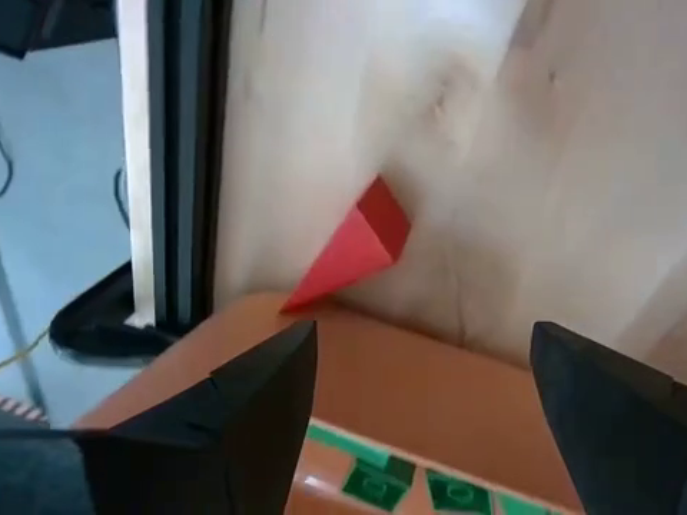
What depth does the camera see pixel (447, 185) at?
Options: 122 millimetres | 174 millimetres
174 millimetres
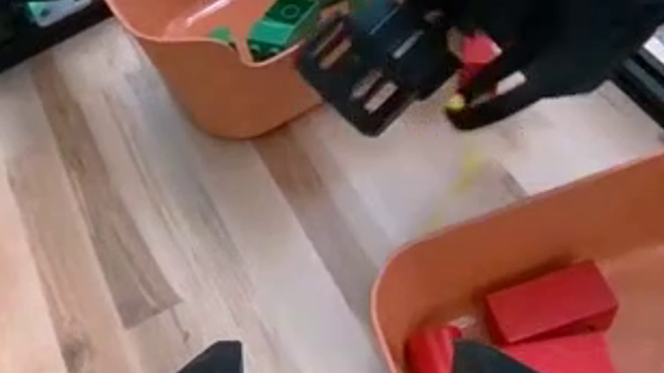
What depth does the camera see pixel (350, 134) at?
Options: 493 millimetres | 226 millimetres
493 millimetres
